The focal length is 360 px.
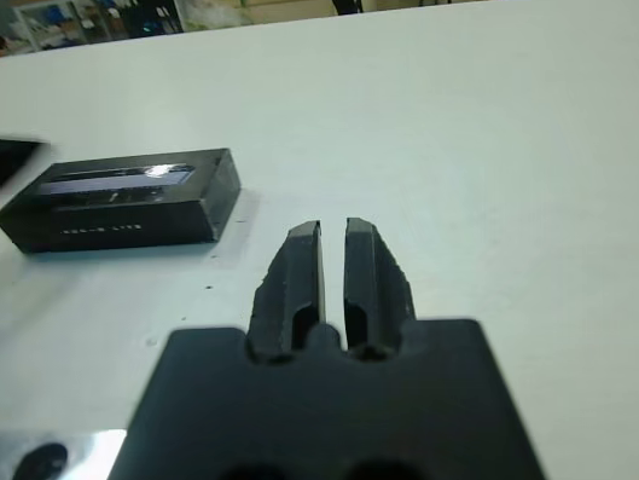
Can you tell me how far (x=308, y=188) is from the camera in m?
0.245

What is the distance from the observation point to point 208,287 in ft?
0.629

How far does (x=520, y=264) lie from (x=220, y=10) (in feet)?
8.385

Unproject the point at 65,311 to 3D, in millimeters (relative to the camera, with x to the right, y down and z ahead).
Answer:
(-134, 38, 194)

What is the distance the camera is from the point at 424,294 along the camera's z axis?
16.5 cm

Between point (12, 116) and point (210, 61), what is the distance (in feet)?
0.830

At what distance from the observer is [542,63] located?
35.1 cm

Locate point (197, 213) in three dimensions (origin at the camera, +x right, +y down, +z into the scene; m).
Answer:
(-0.070, -0.015, 0.208)

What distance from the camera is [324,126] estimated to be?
312 millimetres

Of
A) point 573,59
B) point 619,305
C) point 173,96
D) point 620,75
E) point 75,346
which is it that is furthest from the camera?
point 173,96

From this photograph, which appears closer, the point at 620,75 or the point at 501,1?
the point at 620,75

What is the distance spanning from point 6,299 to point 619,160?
0.378 metres

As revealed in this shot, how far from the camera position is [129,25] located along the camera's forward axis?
3.093 m

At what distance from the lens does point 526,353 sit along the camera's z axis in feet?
0.451

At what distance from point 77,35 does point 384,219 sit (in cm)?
443.8

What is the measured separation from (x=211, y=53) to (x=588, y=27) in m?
0.501

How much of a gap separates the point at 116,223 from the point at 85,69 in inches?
19.41

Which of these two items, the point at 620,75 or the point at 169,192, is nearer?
the point at 169,192

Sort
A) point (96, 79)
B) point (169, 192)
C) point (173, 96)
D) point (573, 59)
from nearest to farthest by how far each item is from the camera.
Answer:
1. point (169, 192)
2. point (573, 59)
3. point (173, 96)
4. point (96, 79)

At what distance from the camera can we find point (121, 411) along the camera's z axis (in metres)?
0.148

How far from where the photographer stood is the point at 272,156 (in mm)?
286

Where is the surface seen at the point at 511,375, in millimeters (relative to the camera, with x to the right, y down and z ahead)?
(73, 51, 132)

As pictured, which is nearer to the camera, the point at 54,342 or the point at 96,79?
the point at 54,342
